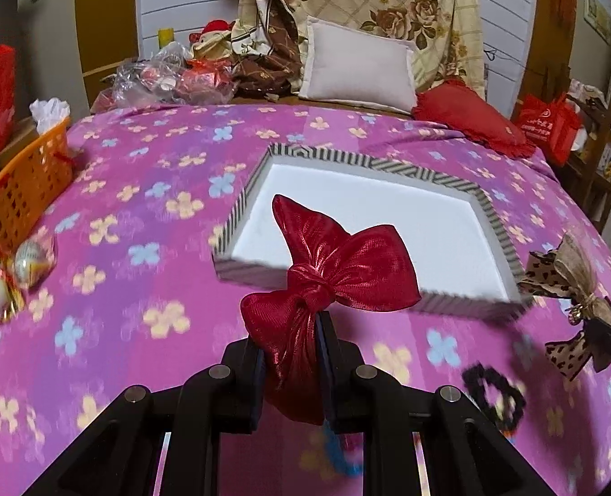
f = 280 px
At what distance from the camera does the black scrunchie appear? (Unit: inches) Round it.
=> That's 7 inches.
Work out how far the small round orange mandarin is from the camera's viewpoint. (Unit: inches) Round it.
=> I can't see the small round orange mandarin here.
